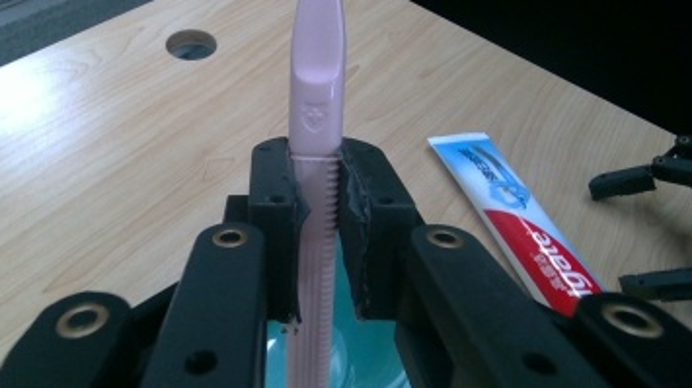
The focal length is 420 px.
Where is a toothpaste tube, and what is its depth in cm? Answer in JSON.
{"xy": [554, 273], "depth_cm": 26.4}
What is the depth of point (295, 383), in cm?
11.7
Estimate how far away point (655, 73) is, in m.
0.549
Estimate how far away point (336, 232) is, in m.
0.102
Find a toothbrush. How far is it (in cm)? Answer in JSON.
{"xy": [318, 39], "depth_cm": 8.6}
